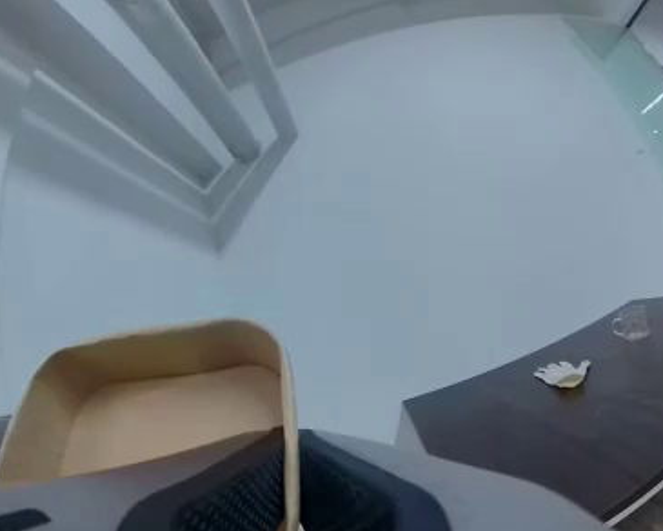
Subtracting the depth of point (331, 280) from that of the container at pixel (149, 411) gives -110.0 centimetres.
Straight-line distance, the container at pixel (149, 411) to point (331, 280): 110.5 centimetres.
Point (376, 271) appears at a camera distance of 121.5 centimetres.
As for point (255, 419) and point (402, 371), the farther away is point (402, 371).
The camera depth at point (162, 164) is 99.0 centimetres.
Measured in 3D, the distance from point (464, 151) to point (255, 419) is 150.7 centimetres.
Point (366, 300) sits 119.7 centimetres from the camera.
